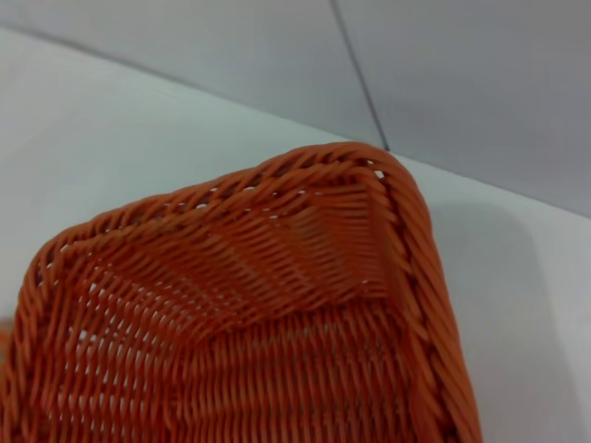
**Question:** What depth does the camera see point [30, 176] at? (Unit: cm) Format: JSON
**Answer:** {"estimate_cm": 47.7}

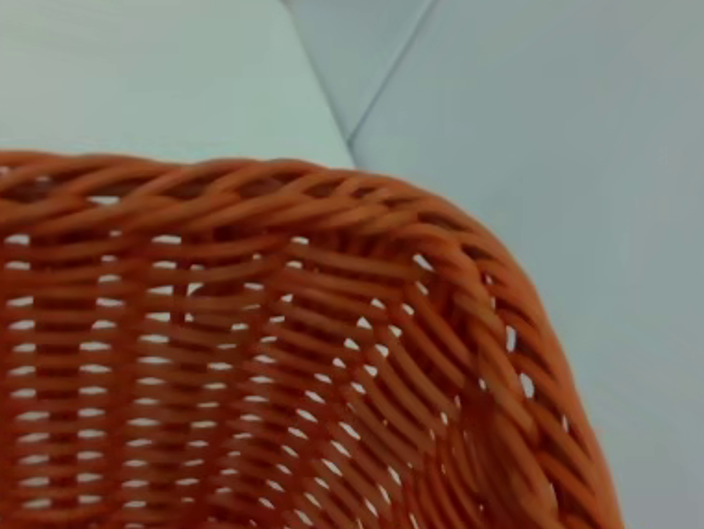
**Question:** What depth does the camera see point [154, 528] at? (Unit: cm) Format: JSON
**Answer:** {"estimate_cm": 28.8}

